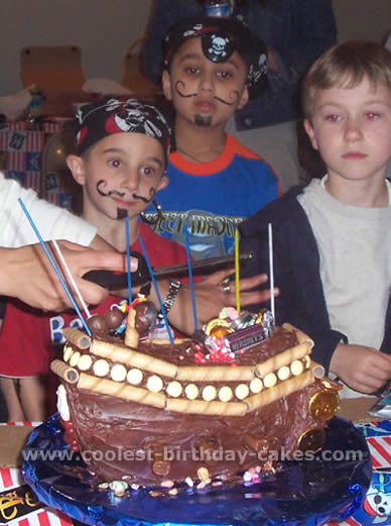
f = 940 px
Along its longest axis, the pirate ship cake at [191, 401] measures 31 centimetres.
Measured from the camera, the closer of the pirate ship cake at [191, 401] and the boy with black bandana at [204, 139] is the pirate ship cake.
